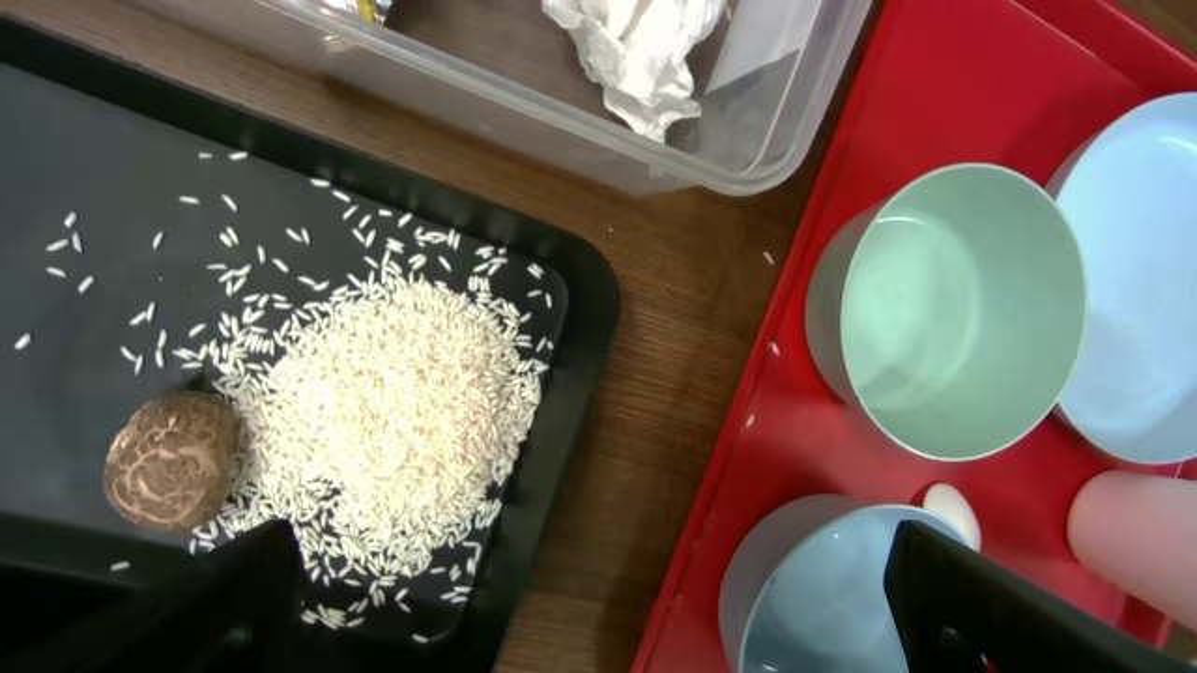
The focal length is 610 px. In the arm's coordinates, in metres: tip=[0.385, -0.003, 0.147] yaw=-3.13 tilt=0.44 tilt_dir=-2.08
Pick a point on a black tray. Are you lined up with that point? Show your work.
Black tray: at (57, 543)
Where the gripper would land: (509, 393)
Gap right in the image ≈ -0.160 m
Gap up in the image ≈ -0.050 m
Image right, in the arm's axes = (cos(yaw), sin(yaw)) = (cos(-3.13), sin(-3.13)) = (-1.000, -0.012)
Image up, in the arm's axes = (-sin(yaw), cos(yaw)) = (0.012, -1.000)
Move = gap right × image right + gap up × image up = -0.160 × (-1.000, -0.012) + (-0.050) × (0.012, -1.000) = (0.159, 0.052) m
Goal = tip + move = (0.385, -0.003) + (0.159, 0.052) = (0.544, 0.049) m
Length of the move = √(0.159² + 0.052²) = 0.167 m
Lined up (within 0.02 m)? 0.167 ≥ 0.02, so no
